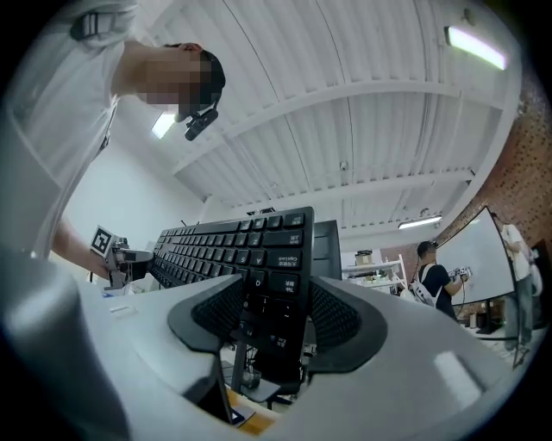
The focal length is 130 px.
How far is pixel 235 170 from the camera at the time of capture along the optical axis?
2.096m

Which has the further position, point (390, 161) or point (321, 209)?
point (321, 209)

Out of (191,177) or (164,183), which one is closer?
(164,183)

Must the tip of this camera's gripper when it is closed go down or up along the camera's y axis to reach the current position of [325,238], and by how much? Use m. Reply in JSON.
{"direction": "down", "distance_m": 0.079}

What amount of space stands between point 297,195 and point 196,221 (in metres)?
2.052

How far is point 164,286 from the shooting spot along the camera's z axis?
136 millimetres

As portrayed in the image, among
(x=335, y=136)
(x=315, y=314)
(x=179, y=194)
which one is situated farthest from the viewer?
(x=179, y=194)

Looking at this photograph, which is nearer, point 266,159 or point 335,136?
point 335,136

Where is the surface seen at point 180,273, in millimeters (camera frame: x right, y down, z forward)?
(-116, 69, 130)

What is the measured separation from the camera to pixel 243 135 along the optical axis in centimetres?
158.2

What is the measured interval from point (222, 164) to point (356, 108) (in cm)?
207.4

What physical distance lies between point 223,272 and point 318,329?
0.088m

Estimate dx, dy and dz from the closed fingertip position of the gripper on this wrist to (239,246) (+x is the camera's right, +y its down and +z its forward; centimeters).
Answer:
(-2.6, -2.6, 0.7)

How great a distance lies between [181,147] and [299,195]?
223.1 centimetres

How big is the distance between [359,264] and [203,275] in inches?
124.38

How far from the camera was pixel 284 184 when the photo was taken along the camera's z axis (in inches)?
89.19

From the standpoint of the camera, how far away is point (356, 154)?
1.565 meters

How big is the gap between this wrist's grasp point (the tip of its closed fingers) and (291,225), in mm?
50

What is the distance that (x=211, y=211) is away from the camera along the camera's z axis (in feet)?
8.481

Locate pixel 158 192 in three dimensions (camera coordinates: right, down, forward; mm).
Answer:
(-1972, -404, 1717)

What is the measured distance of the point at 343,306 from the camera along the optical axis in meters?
0.053

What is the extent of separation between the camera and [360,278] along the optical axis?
2.483 m

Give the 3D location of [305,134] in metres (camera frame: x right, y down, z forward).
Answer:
(0.376, -1.046, 1.480)

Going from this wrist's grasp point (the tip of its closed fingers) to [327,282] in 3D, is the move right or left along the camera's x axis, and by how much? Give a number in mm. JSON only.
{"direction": "right", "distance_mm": 41}

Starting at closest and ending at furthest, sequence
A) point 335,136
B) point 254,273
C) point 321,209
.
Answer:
point 254,273, point 335,136, point 321,209

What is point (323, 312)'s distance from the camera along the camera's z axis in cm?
6.8

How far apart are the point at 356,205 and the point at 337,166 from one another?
106.2cm
